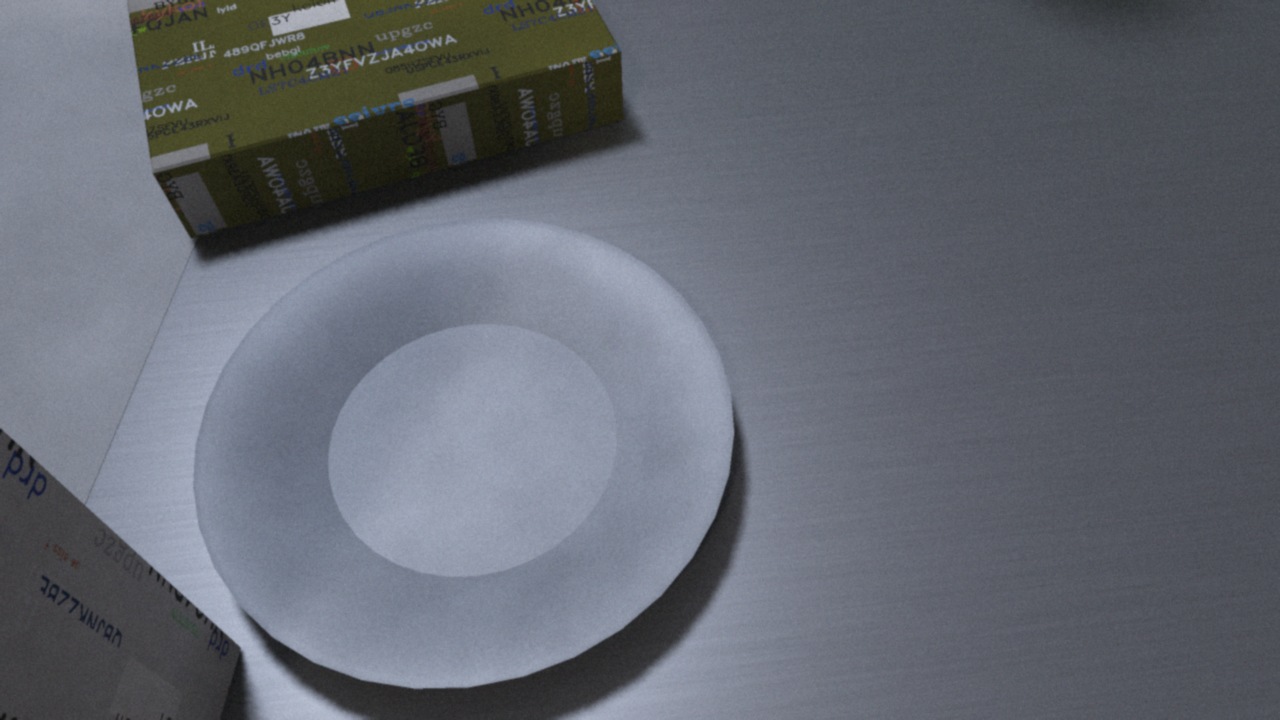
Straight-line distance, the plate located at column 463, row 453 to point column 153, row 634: 9.3 cm.
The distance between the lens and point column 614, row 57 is 33.5 cm.
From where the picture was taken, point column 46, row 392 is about 29.7 cm away.
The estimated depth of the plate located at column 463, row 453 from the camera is 27.9 cm.
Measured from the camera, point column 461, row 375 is 29.4 cm away.
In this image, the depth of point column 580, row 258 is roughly 30.5 cm.
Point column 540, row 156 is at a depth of 35.0 cm.
